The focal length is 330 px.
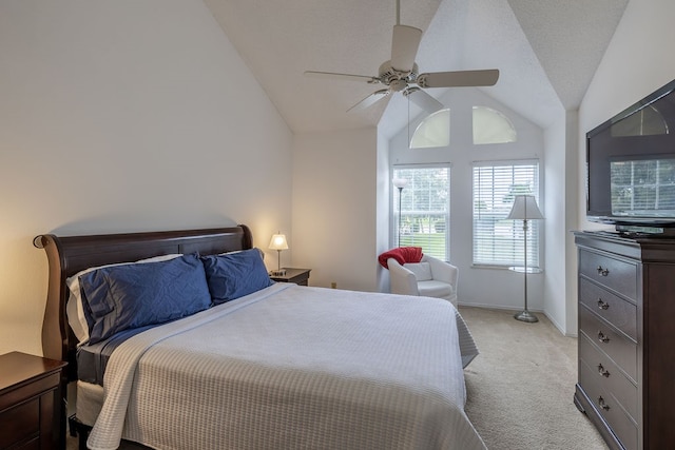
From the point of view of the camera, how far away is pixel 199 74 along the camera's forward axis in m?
3.01

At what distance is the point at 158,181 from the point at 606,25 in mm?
3862

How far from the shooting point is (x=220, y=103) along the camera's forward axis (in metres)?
3.29

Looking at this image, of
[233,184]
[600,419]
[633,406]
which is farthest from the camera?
[233,184]

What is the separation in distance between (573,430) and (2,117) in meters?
3.77

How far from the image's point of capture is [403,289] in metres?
3.85

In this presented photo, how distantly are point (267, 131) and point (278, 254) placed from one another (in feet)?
5.10

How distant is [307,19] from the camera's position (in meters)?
3.08

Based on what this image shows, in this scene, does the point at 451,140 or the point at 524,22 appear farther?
the point at 451,140

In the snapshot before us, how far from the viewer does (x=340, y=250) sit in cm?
448

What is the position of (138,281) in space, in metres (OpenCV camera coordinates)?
(-1.18, 0.34, 1.95)

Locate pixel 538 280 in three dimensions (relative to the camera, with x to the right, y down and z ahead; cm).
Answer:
(284, 79, 464)

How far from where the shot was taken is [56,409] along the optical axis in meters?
1.55

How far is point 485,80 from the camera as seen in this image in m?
2.23

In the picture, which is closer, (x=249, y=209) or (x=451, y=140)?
(x=249, y=209)

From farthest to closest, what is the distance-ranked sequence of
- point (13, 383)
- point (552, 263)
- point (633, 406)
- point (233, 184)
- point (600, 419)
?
point (552, 263) > point (233, 184) > point (600, 419) > point (633, 406) > point (13, 383)

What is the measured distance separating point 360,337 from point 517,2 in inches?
114

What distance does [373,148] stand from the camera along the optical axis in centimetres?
436

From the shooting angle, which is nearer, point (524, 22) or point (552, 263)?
point (524, 22)

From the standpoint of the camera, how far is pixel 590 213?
8.45ft

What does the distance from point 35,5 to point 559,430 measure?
158 inches

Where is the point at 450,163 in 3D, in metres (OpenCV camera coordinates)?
(1.70, -0.92, 4.94)

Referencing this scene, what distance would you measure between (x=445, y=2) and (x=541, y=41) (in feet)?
3.04
